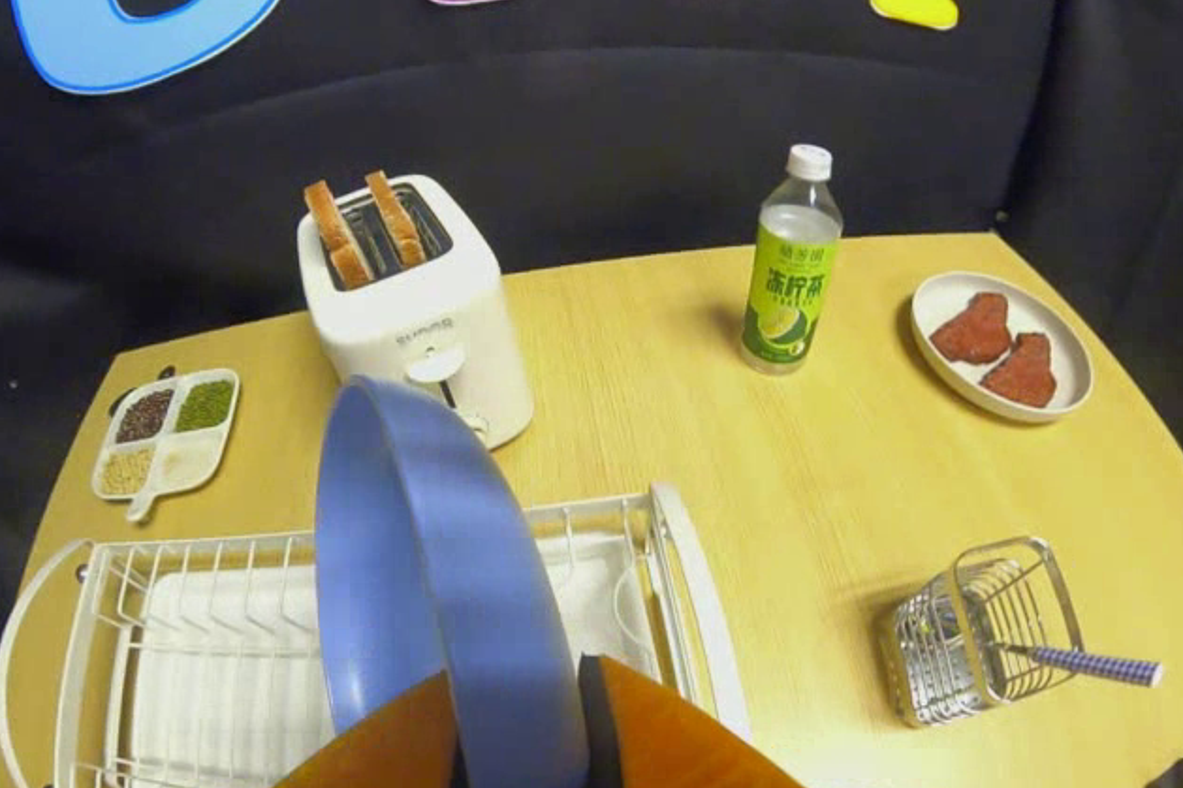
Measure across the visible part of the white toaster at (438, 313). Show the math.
Actual size ≈ 11.2 cm
Opposite edges: (329, 358), (501, 289)
Apparent size = √((501 − 329)² + (358 − 289)²) = 185 px
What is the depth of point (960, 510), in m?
0.38
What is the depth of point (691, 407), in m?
0.48
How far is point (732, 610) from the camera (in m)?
0.36
